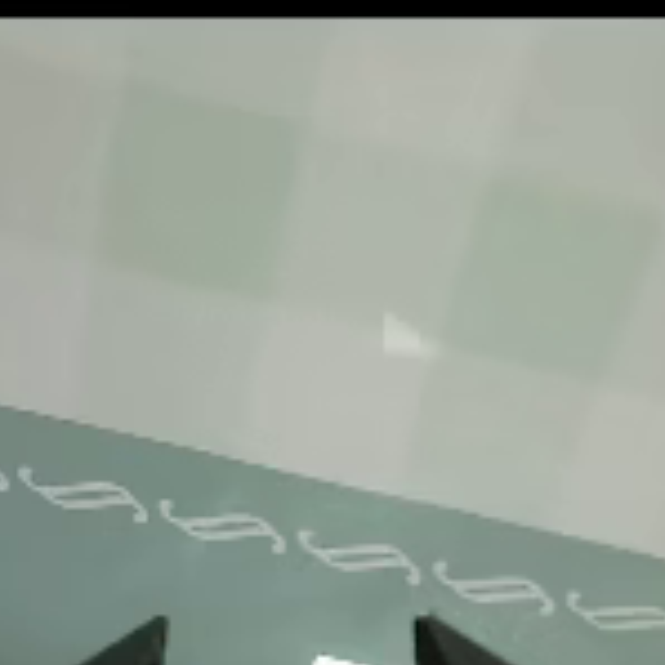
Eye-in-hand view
Prompt: Depth to the surface at [265, 278], please. [cm]
Response: 23.5 cm.

Prompt: Depth of the surface at [461, 194] from the viewer (cm)?
Response: 22.9 cm from the camera.

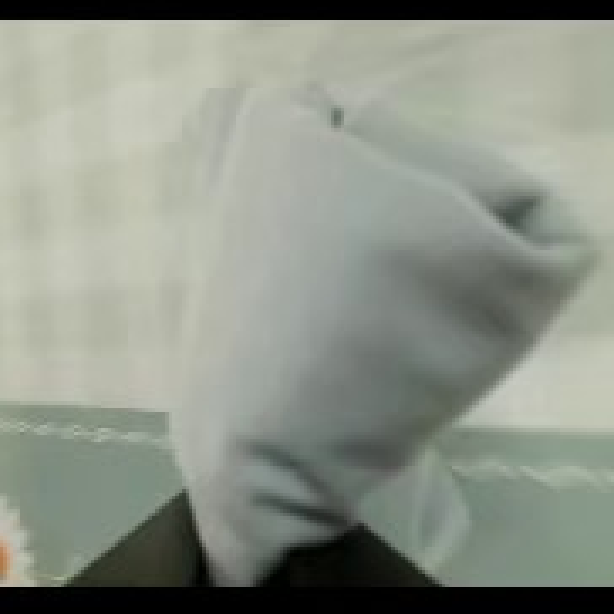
Prompt: Depth to the surface at [140, 490], please. [cm]
Response: 48.5 cm.

Prompt: Depth of the surface at [447, 551] from the viewer (cm)?
Response: 34.9 cm from the camera.

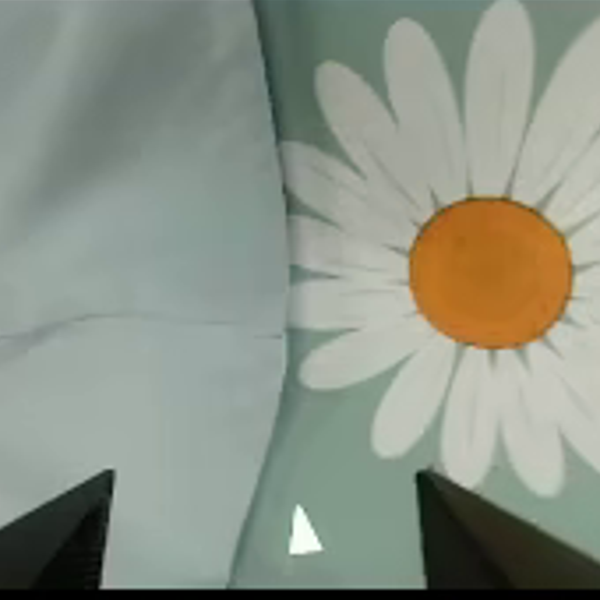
Prompt: Depth to the surface at [315, 386], please. [cm]
Response: 22.2 cm.

Prompt: Depth of the surface at [125, 555] from the viewer (cm)?
Response: 27.2 cm from the camera.

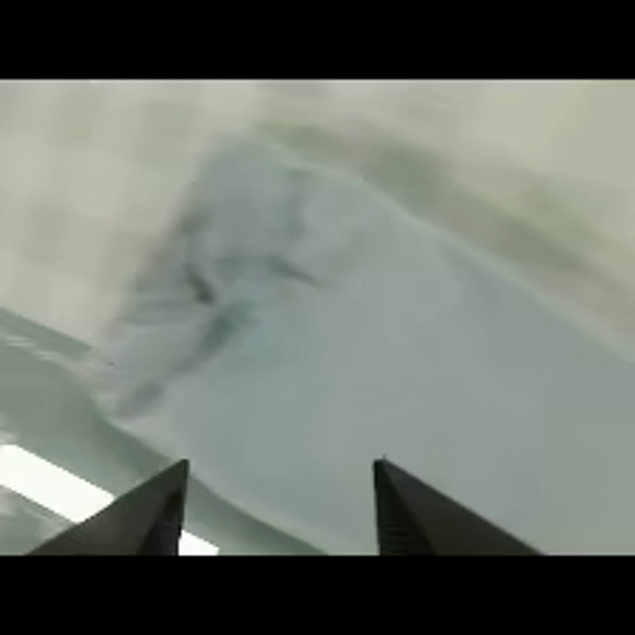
Prompt: Depth to the surface at [367, 222], please. [cm]
Response: 34.3 cm.

Prompt: Depth of the surface at [290, 423] from the viewer (cm)?
Response: 38.1 cm from the camera.

